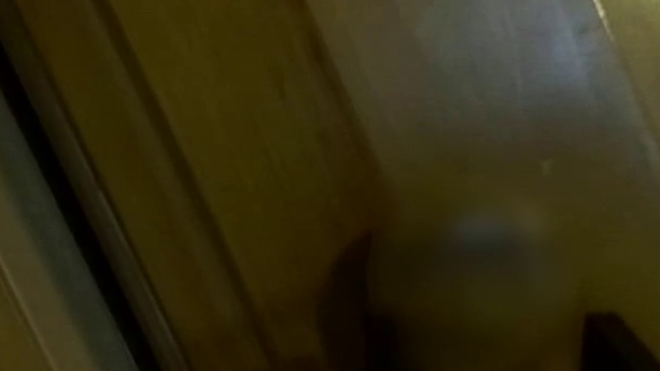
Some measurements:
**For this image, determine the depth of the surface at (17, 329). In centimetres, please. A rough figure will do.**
25 cm

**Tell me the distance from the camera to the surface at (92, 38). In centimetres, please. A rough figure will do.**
24 cm

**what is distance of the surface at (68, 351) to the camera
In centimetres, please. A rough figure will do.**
25 cm

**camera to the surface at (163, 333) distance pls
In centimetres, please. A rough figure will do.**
24 cm

